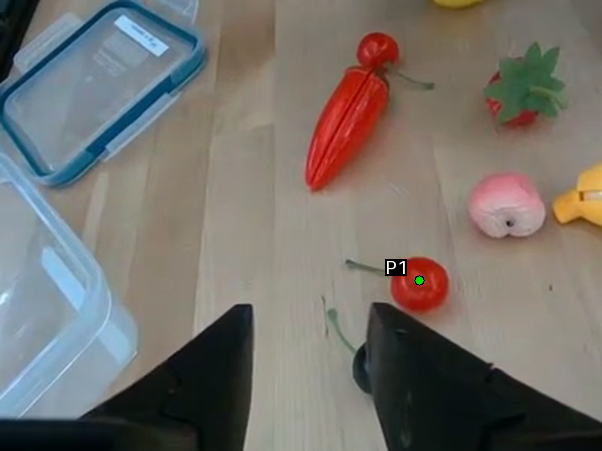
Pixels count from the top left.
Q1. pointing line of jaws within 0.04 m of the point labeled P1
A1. No

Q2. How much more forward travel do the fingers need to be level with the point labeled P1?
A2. About 0.103 m

